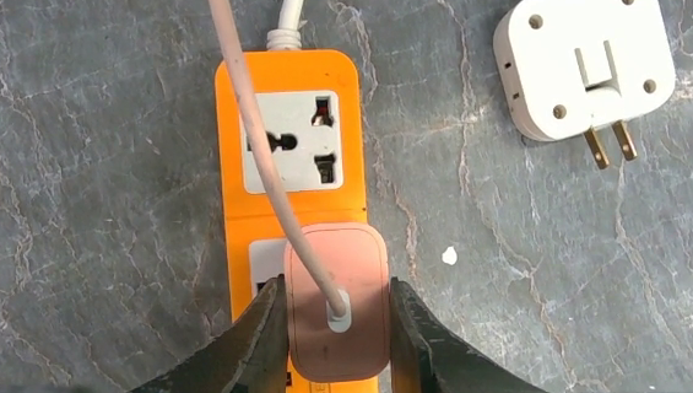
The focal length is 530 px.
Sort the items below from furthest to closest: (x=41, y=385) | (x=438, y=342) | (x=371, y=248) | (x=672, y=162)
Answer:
1. (x=672, y=162)
2. (x=41, y=385)
3. (x=371, y=248)
4. (x=438, y=342)

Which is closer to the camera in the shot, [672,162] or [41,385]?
[41,385]

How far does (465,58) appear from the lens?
221 millimetres

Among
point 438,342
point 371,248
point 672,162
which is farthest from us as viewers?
point 672,162

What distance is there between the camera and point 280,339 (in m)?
0.119

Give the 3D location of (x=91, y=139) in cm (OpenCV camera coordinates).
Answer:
(-9.8, -2.2, 20.4)

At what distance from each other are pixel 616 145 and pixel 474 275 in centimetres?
8.4

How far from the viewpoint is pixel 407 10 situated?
0.719ft

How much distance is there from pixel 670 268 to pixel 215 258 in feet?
0.641

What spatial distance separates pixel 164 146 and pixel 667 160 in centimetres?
21.2

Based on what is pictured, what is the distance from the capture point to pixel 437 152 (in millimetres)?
219

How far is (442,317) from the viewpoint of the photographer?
0.716 feet

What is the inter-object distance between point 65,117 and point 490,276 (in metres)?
0.179

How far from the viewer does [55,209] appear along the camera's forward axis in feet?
0.663

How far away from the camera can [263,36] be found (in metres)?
0.212

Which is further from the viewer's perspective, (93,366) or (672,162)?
(672,162)

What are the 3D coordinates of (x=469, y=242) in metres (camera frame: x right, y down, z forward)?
(0.051, 0.019, 0.220)

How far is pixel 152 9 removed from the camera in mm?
208

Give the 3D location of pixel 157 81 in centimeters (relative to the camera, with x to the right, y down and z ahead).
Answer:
(-7.3, -4.4, 20.8)

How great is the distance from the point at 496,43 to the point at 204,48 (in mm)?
117

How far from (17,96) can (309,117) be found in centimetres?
11.3

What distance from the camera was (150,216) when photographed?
0.206 meters

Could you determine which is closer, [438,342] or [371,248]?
[438,342]
